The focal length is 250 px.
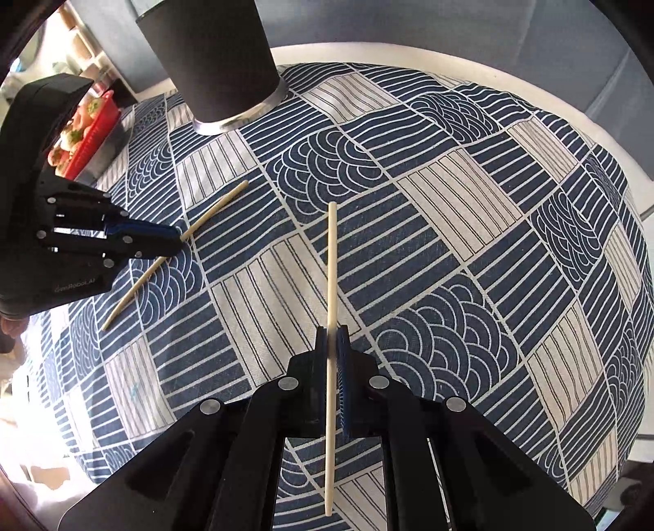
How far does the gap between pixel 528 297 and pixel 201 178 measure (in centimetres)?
27.0

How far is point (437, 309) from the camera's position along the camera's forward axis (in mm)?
133

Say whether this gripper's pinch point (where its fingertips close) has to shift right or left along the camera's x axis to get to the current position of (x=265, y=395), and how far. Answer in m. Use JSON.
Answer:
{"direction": "left", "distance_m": 0.020}

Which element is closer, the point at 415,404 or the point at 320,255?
the point at 415,404

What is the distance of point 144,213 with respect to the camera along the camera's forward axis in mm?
194

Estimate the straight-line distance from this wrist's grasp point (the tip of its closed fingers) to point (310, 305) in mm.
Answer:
25

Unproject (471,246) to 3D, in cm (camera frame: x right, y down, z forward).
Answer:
(9.3, -1.6, 14.1)

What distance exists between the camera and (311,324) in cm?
14.1

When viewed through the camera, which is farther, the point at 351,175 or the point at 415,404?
the point at 351,175

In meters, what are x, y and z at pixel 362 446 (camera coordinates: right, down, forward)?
(0.020, 0.098, 0.115)

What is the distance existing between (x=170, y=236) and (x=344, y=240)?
125 millimetres

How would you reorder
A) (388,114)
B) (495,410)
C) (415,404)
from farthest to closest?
1. (388,114)
2. (495,410)
3. (415,404)

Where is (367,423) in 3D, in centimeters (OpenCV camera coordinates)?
(1.2, 4.6, 6.5)

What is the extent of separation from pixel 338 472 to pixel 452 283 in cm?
13.0

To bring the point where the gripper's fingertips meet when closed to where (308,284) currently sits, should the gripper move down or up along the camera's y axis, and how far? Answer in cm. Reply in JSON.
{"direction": "up", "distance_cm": 2.9}

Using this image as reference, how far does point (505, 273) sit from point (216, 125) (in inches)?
11.11

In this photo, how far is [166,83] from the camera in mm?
339

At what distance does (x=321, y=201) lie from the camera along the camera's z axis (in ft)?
0.544

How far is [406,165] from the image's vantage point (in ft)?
0.546

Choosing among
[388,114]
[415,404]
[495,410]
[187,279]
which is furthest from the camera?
[388,114]

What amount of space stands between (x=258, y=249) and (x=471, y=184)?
157 millimetres

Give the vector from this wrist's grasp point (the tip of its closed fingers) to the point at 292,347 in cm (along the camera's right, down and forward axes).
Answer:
(-2.1, 0.7, 0.9)

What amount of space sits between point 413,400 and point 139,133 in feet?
1.433

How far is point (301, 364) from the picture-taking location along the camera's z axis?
0.300ft

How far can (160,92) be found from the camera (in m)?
0.338

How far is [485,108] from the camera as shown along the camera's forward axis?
176 millimetres

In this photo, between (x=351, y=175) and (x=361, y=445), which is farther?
(x=351, y=175)
